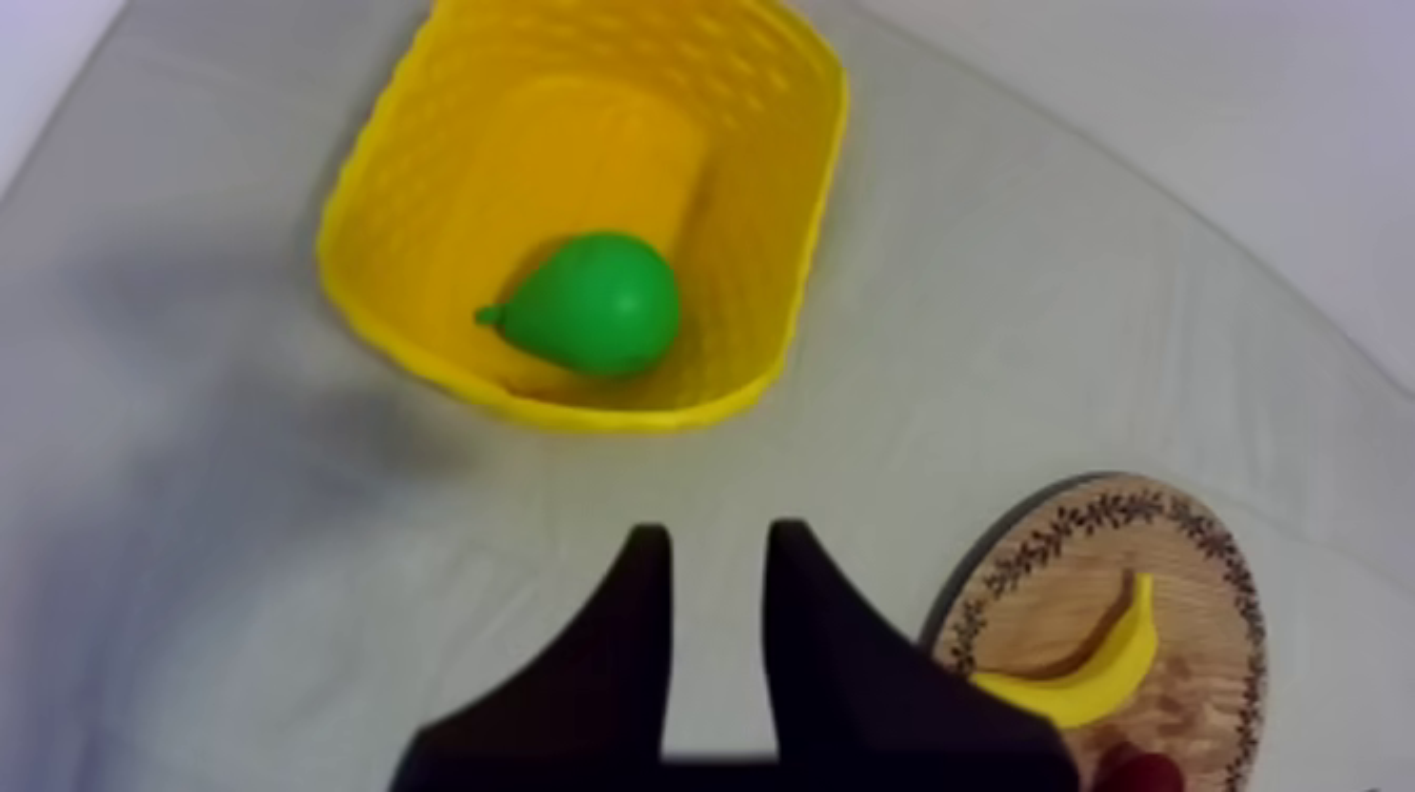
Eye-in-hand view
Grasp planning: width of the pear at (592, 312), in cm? Best guess: 7.1 centimeters.
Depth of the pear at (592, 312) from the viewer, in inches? Somewhere near 14.0 inches.
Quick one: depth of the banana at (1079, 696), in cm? Somewhere near 41.1 centimeters.
